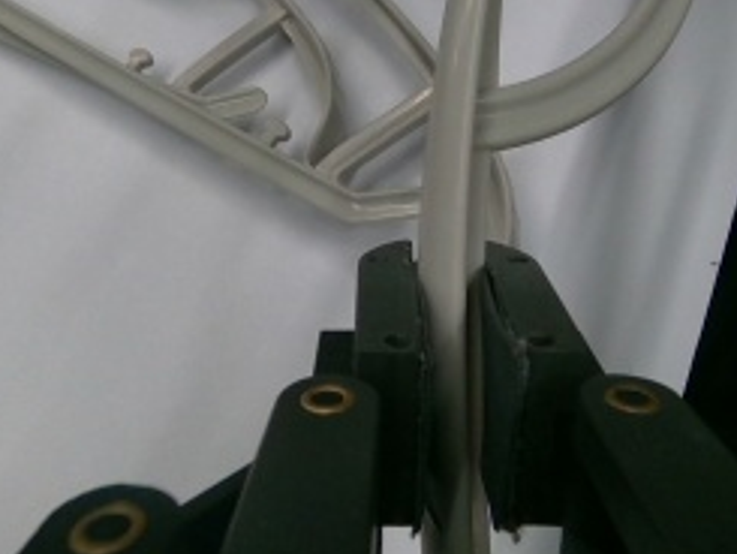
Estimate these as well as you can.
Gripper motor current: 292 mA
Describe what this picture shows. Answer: A dark gripper has its two jaws on either side of a grey plastic clothes hanger, with more grey hanger parts lying on a white cloth-like surface behind it.
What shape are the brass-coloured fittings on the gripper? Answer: Round rings
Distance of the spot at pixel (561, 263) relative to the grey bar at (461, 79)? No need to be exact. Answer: Around 112mm.
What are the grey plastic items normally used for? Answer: Hanging up clothes
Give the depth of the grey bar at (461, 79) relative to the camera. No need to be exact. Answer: Around 104mm.
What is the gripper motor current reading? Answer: The gripper motor current is 292 mA.
